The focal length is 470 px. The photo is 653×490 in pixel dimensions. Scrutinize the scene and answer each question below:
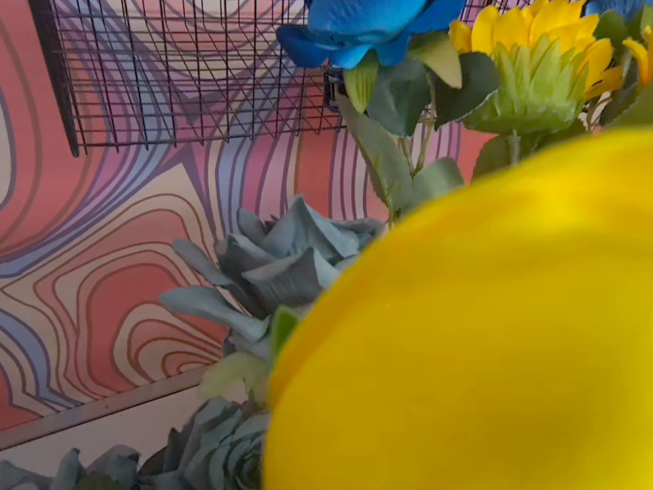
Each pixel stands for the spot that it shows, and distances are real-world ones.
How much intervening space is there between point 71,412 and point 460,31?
0.551 m

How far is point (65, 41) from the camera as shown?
36.9 cm

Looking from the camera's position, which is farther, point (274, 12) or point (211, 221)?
point (211, 221)

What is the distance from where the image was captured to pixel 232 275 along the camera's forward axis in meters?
0.141

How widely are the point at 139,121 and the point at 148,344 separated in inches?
9.79

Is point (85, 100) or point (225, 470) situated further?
point (85, 100)

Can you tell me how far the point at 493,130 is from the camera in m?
0.236

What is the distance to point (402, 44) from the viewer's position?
174 millimetres

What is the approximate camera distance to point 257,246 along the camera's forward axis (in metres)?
0.141

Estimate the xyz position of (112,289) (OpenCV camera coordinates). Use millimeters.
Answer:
(-216, 45, 498)

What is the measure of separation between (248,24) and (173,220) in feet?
0.617

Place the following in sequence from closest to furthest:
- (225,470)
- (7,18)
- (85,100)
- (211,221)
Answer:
1. (225,470)
2. (7,18)
3. (85,100)
4. (211,221)

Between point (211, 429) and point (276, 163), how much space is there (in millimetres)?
355

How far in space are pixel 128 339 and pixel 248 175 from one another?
223mm

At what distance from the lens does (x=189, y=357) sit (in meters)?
0.589

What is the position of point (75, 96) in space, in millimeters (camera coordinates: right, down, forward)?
(-192, -106, 393)

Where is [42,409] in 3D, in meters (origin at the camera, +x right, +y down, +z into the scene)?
(-0.312, 0.174, 0.535)

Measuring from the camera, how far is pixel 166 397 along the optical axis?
1.817 ft

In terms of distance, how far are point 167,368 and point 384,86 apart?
0.490 m

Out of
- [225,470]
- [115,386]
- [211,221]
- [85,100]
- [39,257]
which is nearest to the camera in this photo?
[225,470]

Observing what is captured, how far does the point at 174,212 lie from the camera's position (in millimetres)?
481

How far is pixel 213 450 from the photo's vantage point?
16.5 cm

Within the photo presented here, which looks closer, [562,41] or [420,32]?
[420,32]
